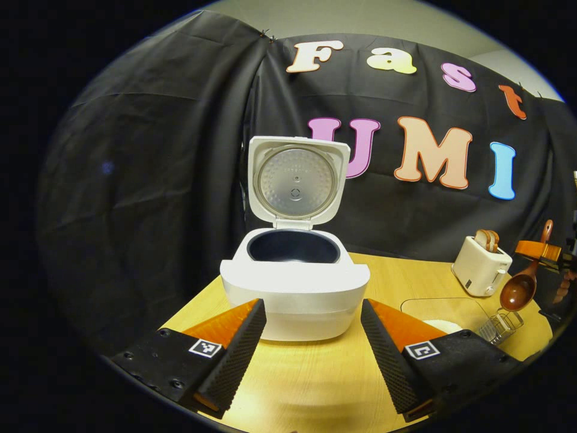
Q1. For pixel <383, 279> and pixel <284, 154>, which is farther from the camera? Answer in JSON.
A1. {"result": "pixel <383, 279>"}

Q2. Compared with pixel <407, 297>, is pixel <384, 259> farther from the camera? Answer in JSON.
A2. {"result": true}

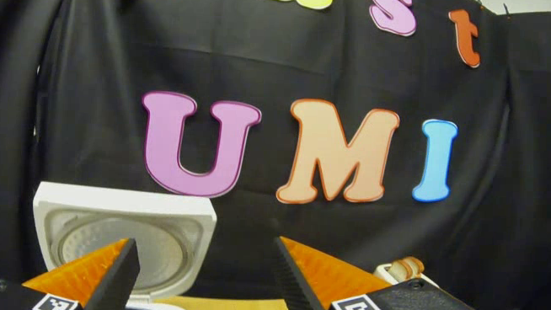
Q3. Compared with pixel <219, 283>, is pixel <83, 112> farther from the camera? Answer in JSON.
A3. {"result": false}

